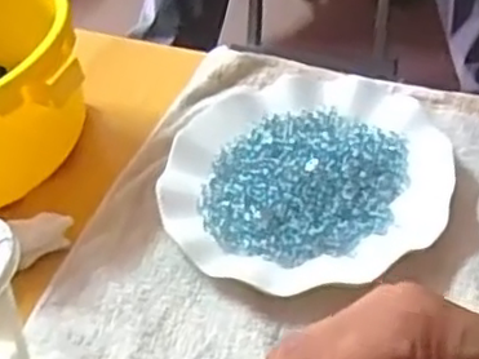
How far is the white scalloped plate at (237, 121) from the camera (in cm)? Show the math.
Edge pixels: (156, 185), (455, 185)
Real size ~ 19.5 cm
Apparent size = 455 - 156 = 299 px
Focal length ~ 810 px
Depth = focal length * real size / apparent size = 810 * 19.5 / 299 = 52.8 cm
